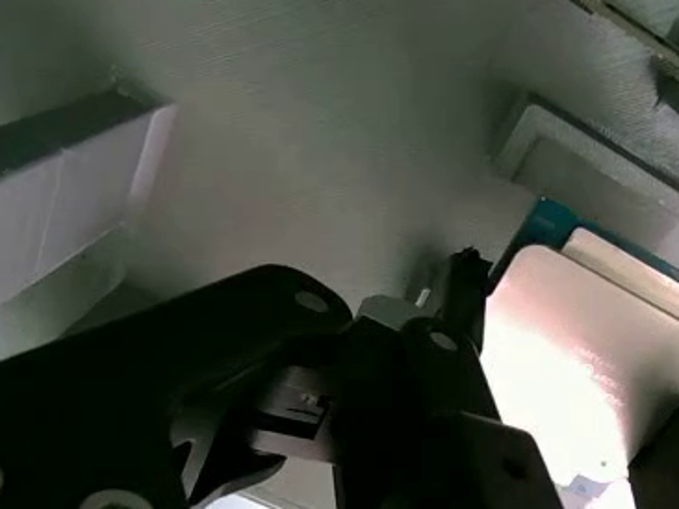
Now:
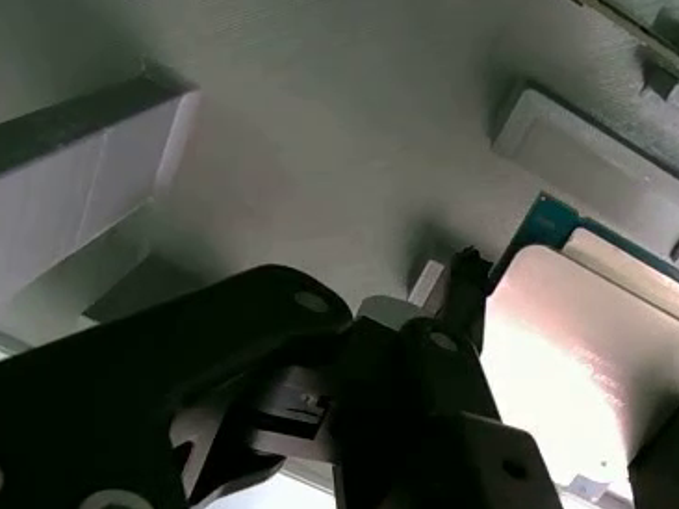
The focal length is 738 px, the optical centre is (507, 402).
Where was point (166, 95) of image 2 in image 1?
[138, 110]
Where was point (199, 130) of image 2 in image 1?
[176, 147]
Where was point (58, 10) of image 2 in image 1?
[20, 17]
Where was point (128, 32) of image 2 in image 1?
[98, 41]
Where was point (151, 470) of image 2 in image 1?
on the gripper
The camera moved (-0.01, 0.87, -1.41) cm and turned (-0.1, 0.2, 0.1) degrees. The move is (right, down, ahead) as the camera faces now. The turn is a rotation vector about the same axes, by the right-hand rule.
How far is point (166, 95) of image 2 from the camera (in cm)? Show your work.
In image 1: (138, 110)
Lens distortion: small
Without the rotation = (138, 110) rotated by (0.1, -0.2, -0.1) degrees = (134, 109)
Disparity in x = 134 − 166 = -32 px
Pixels from centre = 134 − 507 = -373 px
Depth = (focal length × move right − pixels from centre × move ahead) / disparity = (738 × (-0.01) − (-373) × (-1.41)) / (-32) = (-7.38 − 525.93) / (-32) = -533.31 / (-32) = 16.7 cm
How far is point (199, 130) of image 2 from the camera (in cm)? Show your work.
In image 1: (176, 147)
Lens distortion: small
Without the rotation = (176, 147) rotated by (0.1, -0.2, -0.1) degrees = (172, 146)
Disparity in x = 172 − 199 = -27 px
Pixels from centre = 172 − 507 = -335 px
Depth = (focal length × move right − pixels from centre × move ahead) / disparity = (738 × (-0.01) − (-335) × (-1.41)) / (-27) = (-7.38 − 472.35) / (-27) = -479.73 / (-27) = 17.8 cm
